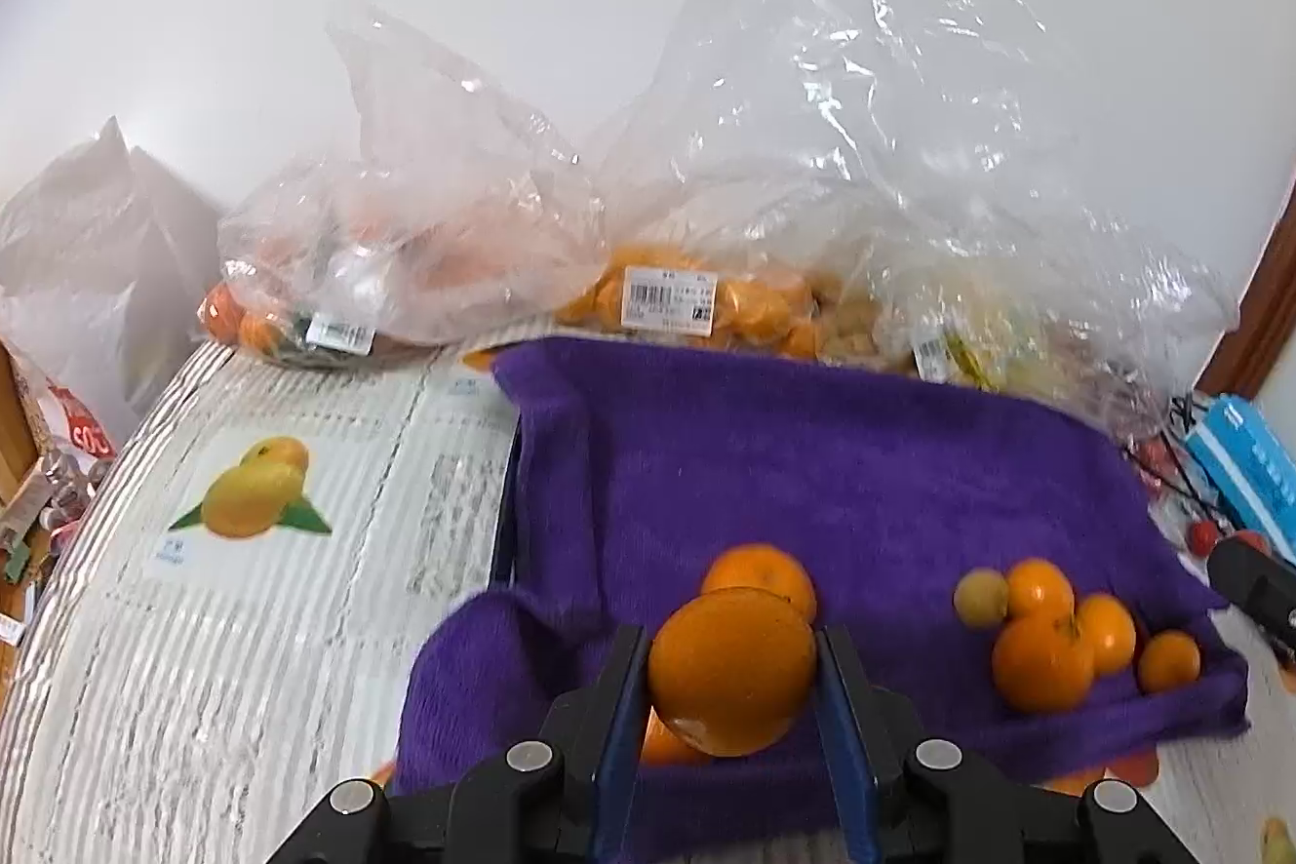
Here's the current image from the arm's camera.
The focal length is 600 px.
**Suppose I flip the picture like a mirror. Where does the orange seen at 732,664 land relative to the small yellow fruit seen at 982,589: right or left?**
Right.

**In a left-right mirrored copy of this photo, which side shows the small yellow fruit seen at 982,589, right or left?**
Left.

